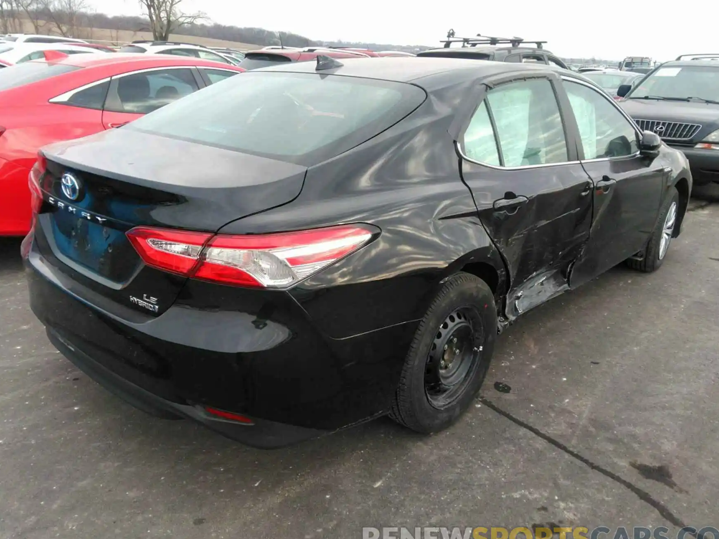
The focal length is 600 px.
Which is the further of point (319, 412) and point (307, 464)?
point (307, 464)

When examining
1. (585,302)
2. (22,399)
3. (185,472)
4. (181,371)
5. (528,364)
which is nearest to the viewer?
(181,371)

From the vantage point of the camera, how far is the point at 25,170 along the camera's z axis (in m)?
4.26

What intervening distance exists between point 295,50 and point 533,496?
9.62 meters

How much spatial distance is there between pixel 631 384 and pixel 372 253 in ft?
6.65

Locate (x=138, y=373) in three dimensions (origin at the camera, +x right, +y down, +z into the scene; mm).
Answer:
(-797, 375, 2185)

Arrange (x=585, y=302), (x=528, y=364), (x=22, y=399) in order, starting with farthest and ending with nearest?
(x=585, y=302) → (x=528, y=364) → (x=22, y=399)

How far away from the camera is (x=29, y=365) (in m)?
3.31

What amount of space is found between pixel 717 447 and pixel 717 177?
577cm

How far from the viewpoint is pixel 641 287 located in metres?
4.84

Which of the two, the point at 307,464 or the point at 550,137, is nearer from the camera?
the point at 307,464

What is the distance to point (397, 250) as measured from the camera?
2.28m

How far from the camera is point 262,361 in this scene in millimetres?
2004

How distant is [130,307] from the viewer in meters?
2.19

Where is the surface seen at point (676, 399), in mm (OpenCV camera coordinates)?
(1722, 705, 3220)

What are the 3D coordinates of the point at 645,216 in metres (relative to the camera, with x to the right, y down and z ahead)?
(2.13, -0.39, 4.42)

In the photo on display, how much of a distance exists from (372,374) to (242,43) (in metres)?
58.5

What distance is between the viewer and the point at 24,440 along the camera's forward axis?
106 inches

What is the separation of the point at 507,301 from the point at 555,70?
1.47 m

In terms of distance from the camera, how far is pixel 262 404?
2072 mm

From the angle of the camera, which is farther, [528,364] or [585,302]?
[585,302]

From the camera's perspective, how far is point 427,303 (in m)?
2.43

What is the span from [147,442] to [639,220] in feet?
11.7
